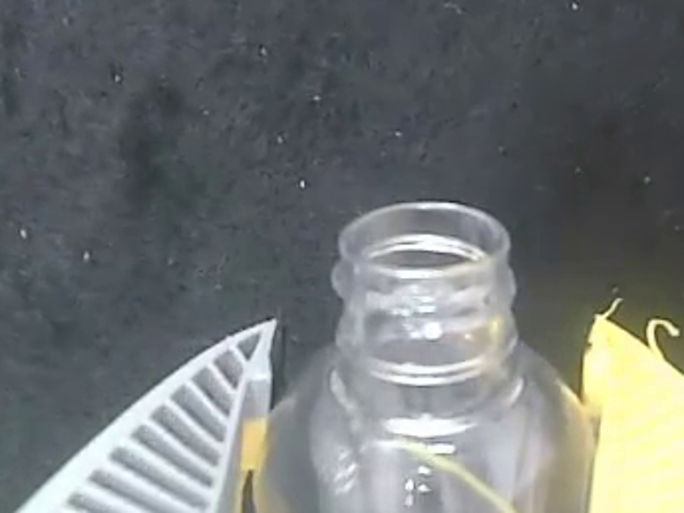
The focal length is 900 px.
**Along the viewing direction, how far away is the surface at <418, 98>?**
About 15.4 centimeters from the camera.

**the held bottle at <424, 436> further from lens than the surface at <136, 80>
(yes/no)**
No

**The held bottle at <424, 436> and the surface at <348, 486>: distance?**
Approximately 1.1 centimeters.

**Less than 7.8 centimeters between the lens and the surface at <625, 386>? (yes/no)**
No

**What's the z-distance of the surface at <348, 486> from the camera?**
Maybe 10.8 centimeters.

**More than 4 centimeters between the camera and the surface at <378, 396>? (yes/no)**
Yes

